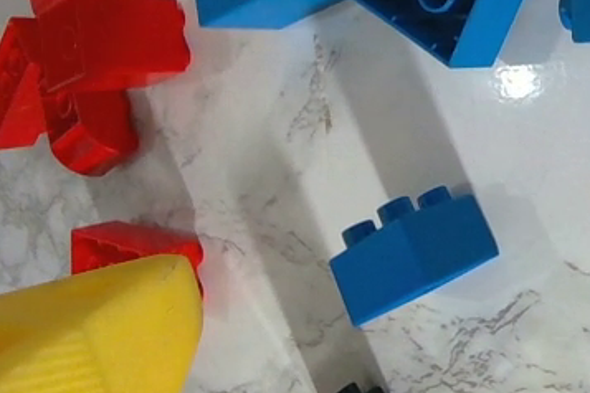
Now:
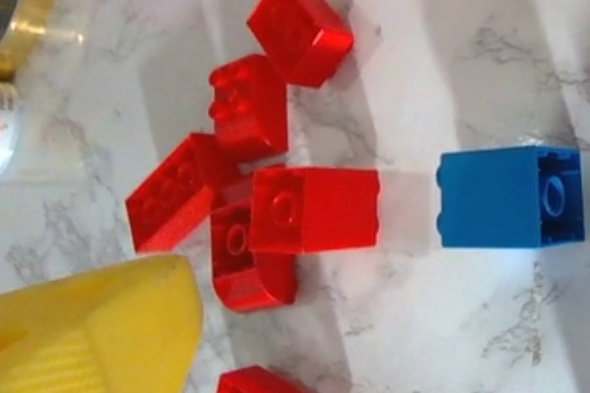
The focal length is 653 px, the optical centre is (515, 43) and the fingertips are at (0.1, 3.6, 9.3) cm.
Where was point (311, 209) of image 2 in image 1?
[91, 33]
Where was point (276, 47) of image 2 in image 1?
out of view
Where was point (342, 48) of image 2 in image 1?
out of view
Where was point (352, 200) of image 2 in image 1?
[147, 26]
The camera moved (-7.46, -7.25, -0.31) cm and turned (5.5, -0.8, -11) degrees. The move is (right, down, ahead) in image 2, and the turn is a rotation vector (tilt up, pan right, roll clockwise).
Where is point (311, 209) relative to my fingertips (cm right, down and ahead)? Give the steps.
Same point in image 1: (91, 33)
Lens distortion: small
Corrected for the turn = (91, 33) rotated by (-5.5, 0.8, 11) degrees = (109, 16)
Parallax in x = 109 - 311 = -202 px
Pixels from centre = 109 - 515 = -406 px
Depth = (focal length · move right - pixels from centre · move ahead) / parallax = (653 · (-7.46) - (-406) · (-0.31)) / (-202) = (-4871.38 - 125.86) / (-202) = -4997.24 / (-202) = 24.7 cm
Right of the camera = (x - centre x) · depth / focal length = (311 - 515) · 24.7 / 653 = -7.7 cm
Down from the camera = (y - centre y) · depth / focal length = (209 - 43) · 24.7 / 653 = 6.3 cm
Offset = (right, down, depth) - fingertips = (-7.7, 6.3, 24.7) - (0.1, 3.6, 9.3) = (-7.8, 2.7, 15.4) cm
Between the fingers? no
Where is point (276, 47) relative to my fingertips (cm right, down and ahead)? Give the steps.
Same point in image 1: out of view, so can't triangulate
Depth ≈ 29.7 cm
Right of the camera = (x - centre x) · depth / focal length = (276 - 515) · 29.7 / 653 = -10.9 cm
Down from the camera = (y - centre y) · depth / focal length = (47 - 43) · 29.7 / 653 = 0.2 cm
Offset = (right, down, depth) - fingertips = (-10.9, 0.2, 29.7) - (0.1, 3.6, 9.3) = (-11.0, -3.4, 20.4) cm
Between the fingers? no
